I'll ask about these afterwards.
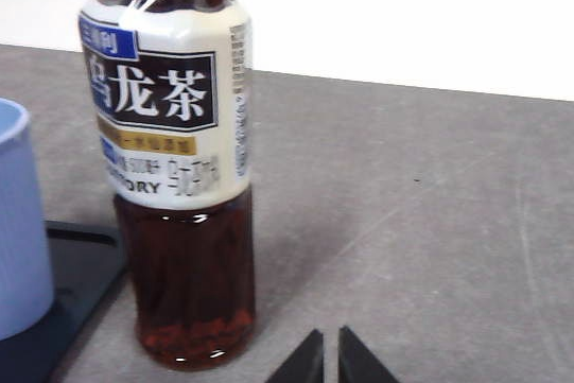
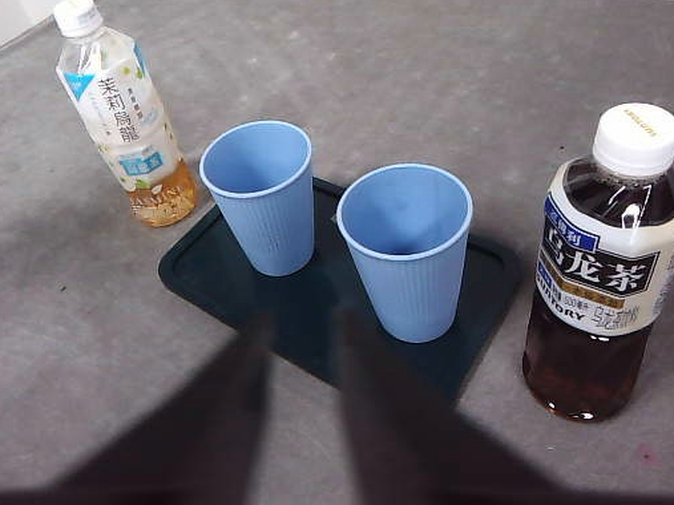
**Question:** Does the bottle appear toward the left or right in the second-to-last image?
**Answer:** Left.

